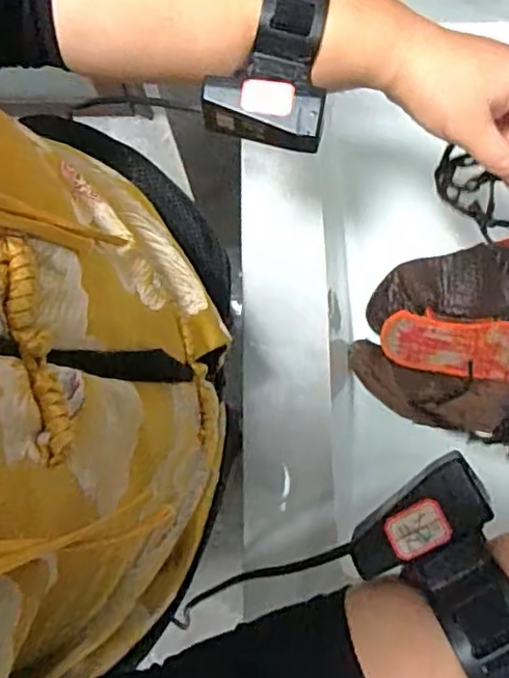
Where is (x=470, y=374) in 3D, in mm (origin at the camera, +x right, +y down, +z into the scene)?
(233, 34, 688)

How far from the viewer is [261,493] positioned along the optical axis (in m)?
0.555

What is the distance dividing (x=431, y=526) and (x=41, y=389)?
0.187 m

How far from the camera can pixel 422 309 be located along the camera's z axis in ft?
2.280

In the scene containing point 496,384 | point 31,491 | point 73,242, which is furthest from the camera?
point 496,384

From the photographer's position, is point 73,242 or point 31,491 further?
point 73,242

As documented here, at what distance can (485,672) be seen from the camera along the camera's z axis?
27.7 cm

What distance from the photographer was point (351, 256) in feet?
2.242

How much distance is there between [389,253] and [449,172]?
0.229m

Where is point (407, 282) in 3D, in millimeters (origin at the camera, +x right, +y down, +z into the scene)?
(170, -65, 696)

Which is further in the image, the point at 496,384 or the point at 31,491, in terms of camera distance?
the point at 496,384

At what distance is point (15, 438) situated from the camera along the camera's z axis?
0.713ft

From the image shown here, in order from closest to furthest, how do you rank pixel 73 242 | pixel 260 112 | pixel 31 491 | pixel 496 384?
pixel 31 491, pixel 73 242, pixel 260 112, pixel 496 384

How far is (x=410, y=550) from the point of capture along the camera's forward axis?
309 mm

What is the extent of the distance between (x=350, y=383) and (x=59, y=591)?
0.448m

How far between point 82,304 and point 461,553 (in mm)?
203

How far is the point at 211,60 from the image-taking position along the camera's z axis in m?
0.336

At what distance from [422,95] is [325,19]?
7.2cm

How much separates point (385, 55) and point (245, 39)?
0.266 ft

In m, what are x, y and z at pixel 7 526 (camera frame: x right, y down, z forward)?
(-0.075, 0.055, 0.204)

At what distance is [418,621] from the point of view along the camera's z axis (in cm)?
29.6

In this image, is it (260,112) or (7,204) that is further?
(260,112)

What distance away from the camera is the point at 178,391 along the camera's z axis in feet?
1.169
